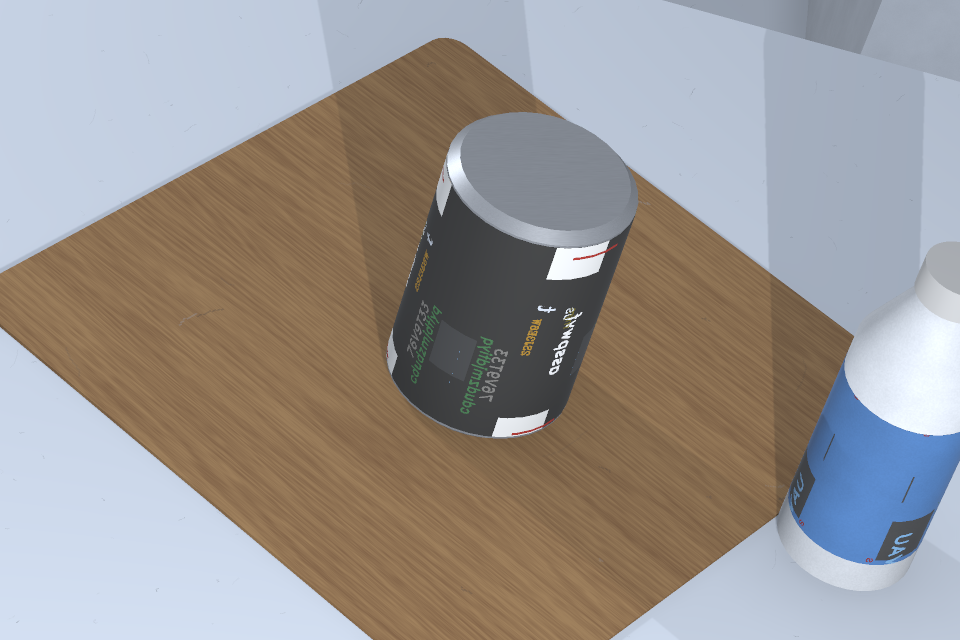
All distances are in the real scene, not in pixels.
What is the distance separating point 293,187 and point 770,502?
0.777 feet

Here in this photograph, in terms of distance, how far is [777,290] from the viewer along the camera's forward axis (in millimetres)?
1551

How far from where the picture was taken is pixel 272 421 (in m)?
1.422

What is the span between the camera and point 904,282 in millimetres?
1577

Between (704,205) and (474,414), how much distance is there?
7.86 inches

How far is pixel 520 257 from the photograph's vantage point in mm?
1376

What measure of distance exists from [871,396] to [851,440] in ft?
0.077

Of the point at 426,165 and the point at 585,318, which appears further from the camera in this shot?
the point at 426,165

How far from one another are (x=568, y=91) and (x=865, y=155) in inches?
5.29

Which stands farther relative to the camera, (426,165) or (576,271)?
(426,165)

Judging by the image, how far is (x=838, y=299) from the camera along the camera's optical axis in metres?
1.559

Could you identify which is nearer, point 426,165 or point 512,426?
point 512,426

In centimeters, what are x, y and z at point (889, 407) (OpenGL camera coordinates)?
(15.0, -3.2, -137.2)

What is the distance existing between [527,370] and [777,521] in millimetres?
119

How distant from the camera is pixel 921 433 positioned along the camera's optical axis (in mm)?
1375

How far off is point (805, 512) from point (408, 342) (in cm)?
16.5

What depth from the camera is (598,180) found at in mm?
1398

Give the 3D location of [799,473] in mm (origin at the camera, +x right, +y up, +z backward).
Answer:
(122, -59, -1429)

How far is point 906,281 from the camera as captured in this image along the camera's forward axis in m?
1.578

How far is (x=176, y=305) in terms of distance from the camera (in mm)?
1456

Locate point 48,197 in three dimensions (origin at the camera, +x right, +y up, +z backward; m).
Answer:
(-0.172, 0.049, -1.486)
